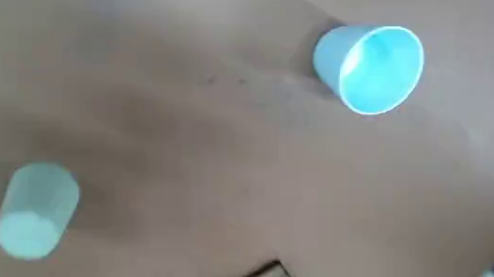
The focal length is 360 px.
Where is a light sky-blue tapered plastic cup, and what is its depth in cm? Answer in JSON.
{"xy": [369, 64], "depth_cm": 36.8}
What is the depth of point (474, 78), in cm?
42.0
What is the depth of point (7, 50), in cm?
33.5
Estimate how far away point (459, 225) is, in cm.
53.7
